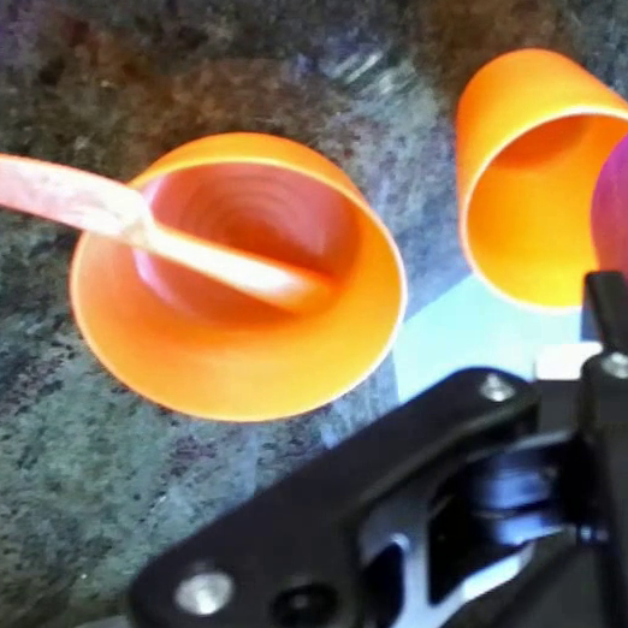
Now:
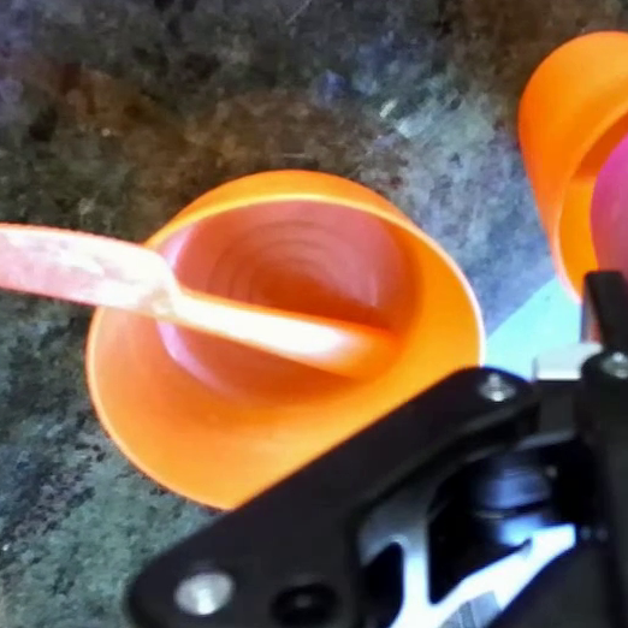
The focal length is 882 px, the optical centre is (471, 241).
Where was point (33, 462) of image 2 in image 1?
[13, 353]
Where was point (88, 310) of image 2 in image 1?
[75, 232]
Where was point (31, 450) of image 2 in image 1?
[13, 342]
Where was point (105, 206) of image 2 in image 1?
[97, 144]
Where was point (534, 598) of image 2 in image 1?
on the gripper
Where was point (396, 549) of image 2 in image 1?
on the gripper
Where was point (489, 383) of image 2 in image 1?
on the gripper
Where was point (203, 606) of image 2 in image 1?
on the gripper
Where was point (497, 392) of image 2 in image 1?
on the gripper
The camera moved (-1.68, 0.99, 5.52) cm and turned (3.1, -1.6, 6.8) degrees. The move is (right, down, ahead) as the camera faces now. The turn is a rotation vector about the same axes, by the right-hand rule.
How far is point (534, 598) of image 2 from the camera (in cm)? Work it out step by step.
In image 1: it moves with the camera, so can't triangulate
Depth ~ 8.7 cm
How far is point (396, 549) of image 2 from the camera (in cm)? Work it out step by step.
In image 1: it moves with the camera, so can't triangulate
Depth ~ 10.0 cm
